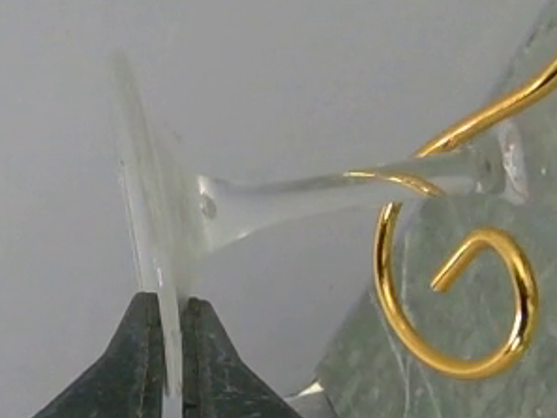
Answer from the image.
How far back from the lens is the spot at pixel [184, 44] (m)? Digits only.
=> 0.353
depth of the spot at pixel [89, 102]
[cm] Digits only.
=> 35.1
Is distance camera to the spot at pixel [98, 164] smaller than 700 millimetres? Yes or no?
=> yes
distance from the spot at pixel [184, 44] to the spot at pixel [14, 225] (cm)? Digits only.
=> 13.6
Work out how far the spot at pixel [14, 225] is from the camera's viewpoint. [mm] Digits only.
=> 386
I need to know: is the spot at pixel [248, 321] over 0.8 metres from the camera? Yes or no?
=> no
